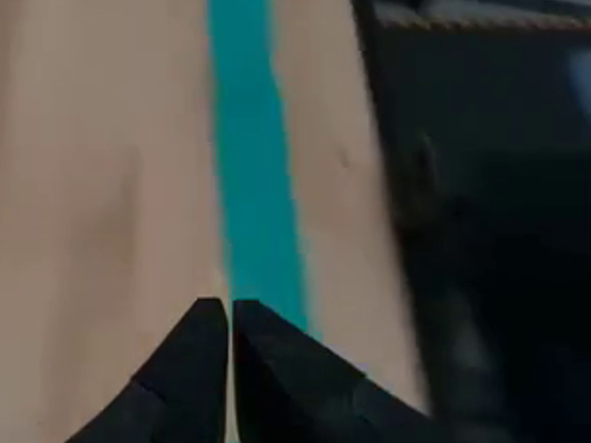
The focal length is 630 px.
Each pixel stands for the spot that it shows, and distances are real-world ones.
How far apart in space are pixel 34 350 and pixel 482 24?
0.446m

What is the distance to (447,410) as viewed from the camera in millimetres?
375

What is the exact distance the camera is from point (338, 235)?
404 mm

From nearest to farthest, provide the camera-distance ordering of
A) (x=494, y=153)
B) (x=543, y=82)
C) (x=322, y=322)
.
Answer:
(x=322, y=322), (x=494, y=153), (x=543, y=82)

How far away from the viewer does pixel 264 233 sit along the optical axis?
1.261 feet

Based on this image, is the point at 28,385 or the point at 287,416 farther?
the point at 28,385

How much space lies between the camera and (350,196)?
42.1 centimetres

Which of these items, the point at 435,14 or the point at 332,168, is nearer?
the point at 332,168

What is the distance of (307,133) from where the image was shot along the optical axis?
1.421ft

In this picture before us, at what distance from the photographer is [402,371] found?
37.6 centimetres

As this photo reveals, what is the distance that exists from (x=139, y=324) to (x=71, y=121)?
135mm

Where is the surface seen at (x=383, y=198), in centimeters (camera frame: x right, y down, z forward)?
(5.5, -1.5, 43.0)

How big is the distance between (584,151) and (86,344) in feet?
1.304

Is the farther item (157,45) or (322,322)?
(157,45)

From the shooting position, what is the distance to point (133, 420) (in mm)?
62

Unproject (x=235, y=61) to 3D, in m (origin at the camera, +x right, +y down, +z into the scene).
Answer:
(-0.043, -0.111, 0.440)

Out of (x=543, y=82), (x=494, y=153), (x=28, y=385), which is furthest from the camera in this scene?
(x=543, y=82)

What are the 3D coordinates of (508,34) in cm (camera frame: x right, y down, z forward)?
(17.1, -15.5, 56.3)

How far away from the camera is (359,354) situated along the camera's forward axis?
37.1 cm

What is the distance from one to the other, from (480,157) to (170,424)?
1.459 feet

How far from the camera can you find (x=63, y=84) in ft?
1.245

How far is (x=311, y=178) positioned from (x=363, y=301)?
0.280 ft

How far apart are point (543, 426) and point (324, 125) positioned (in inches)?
8.96
